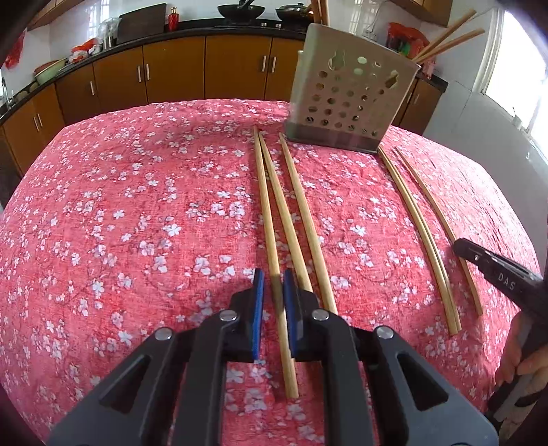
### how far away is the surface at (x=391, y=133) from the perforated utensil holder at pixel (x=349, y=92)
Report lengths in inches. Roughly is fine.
Straight line: 8 inches.

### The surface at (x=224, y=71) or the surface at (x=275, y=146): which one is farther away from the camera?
The surface at (x=224, y=71) is farther.

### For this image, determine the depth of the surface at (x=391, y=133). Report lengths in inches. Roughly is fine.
Depth: 12 inches.

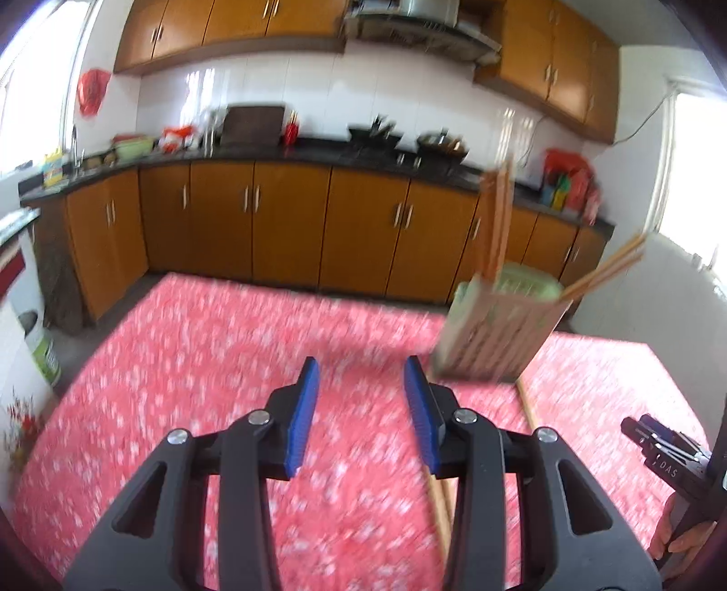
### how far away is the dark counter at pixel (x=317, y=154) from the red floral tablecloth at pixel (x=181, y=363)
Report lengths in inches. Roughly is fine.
Straight line: 50 inches.

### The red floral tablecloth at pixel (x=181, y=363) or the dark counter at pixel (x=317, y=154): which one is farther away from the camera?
The dark counter is farther.

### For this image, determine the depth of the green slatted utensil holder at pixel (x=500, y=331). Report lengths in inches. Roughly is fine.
Depth: 11 inches.

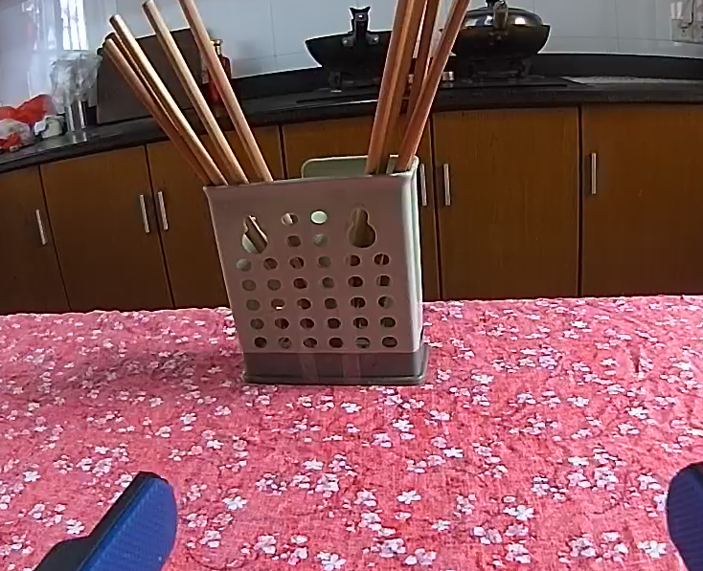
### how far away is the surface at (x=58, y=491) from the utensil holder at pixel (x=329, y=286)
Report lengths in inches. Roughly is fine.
Straight line: 8 inches.

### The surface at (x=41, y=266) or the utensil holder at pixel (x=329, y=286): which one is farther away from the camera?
The surface at (x=41, y=266) is farther.

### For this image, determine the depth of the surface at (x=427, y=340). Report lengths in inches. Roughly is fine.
Depth: 17 inches.

